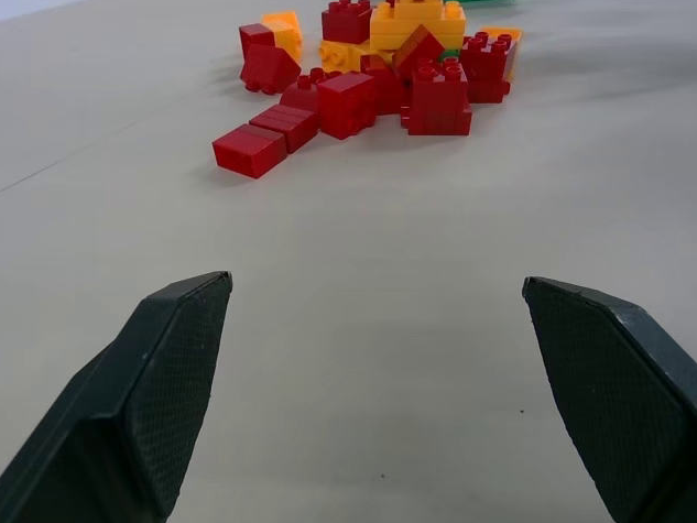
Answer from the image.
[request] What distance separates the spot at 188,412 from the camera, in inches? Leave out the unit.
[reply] 2.9
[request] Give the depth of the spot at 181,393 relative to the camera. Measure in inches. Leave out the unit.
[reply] 2.8
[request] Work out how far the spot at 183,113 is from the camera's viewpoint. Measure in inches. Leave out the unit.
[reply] 11.7
